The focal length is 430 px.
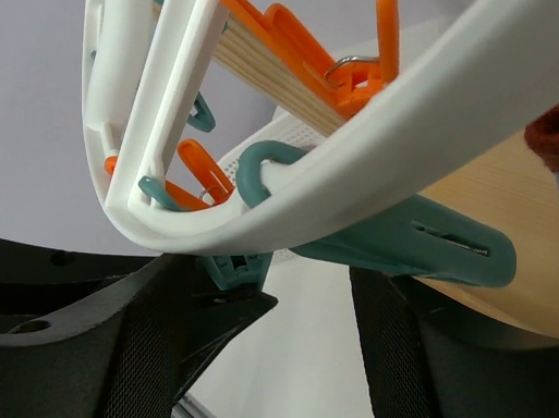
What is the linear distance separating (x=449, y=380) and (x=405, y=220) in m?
0.05

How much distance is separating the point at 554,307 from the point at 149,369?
0.42m

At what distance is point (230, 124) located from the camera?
911mm

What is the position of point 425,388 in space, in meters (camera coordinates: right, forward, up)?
(0.025, 0.074, -0.031)

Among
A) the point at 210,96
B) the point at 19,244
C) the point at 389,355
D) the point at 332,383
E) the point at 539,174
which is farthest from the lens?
the point at 210,96

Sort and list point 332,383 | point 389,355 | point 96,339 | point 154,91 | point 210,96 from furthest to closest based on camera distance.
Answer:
1. point 210,96
2. point 332,383
3. point 154,91
4. point 389,355
5. point 96,339

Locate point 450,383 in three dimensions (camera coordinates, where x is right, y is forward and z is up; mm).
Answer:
(26, 64, -26)

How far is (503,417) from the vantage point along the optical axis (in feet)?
0.18

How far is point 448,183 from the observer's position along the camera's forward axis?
20.97 inches

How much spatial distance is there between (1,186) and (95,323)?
0.72 meters

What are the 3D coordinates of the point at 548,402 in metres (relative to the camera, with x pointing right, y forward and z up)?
(0.029, 0.046, -0.021)

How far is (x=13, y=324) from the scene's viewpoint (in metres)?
0.15

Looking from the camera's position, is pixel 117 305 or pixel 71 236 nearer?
pixel 117 305

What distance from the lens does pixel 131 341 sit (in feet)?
0.27

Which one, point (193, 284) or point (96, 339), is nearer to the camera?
point (96, 339)

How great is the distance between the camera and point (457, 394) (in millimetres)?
62

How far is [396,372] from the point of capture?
9.3 centimetres

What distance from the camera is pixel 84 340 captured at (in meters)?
0.07

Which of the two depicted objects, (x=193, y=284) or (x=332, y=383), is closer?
(x=193, y=284)

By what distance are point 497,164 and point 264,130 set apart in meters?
0.40

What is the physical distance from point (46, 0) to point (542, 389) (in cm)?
84.5

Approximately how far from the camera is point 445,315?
8.4 centimetres
